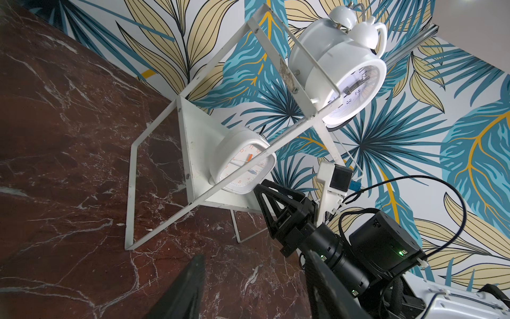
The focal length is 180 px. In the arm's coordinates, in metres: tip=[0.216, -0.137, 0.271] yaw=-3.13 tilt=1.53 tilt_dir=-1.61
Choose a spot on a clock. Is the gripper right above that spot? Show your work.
Clock: pixel (243, 144)
Spot straight below the gripper: below the picture
Error right in the picture ≈ 0.003 m
Error up in the picture ≈ 0.160 m
Picture right, in the arm's axes = (cos(yaw), sin(yaw)) = (cos(-3.13), sin(-3.13)) = (-1.000, -0.012)
Picture up, in the arm's axes = (-sin(yaw), cos(yaw)) = (0.012, -1.000)
Move = error right * picture right + error up * picture up = 0.003 * (-1.000, -0.012) + 0.160 * (0.012, -1.000) = (-0.001, -0.160) m
Goal = tip + move = (0.216, -0.137) + (-0.001, -0.160) = (0.215, -0.297) m
Distance to move = sqrt((-0.001)^2 + (-0.160)^2) = 0.160 m
Lined up (within 0.02 m)? 0.160 >= 0.02, so no
